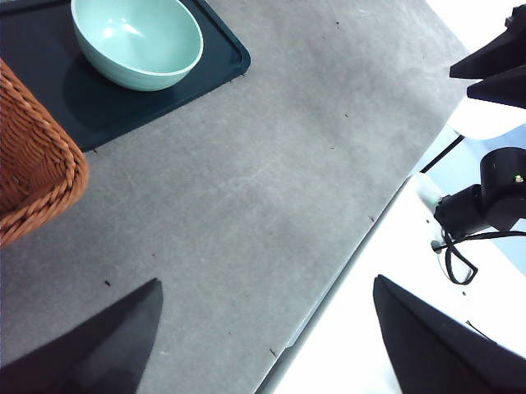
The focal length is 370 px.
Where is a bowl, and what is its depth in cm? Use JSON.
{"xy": [143, 44], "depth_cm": 41.3}
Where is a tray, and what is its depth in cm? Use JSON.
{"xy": [95, 110], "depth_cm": 35.8}
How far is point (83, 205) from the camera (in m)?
0.320
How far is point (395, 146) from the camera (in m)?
0.574
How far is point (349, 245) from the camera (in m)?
0.446
